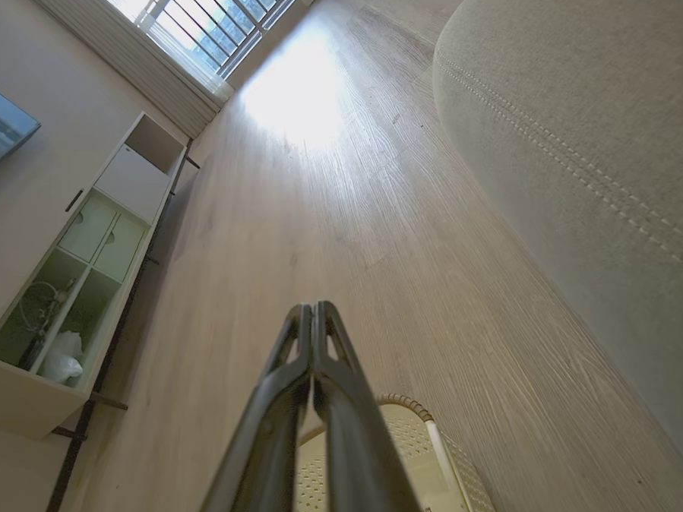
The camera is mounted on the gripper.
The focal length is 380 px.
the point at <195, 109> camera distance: 330cm.
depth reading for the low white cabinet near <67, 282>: 143cm.
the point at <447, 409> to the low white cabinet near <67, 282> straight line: 153cm.
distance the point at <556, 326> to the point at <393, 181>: 53cm.
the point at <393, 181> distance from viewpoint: 94cm.
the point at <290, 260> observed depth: 107cm.
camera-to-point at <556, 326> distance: 51cm.
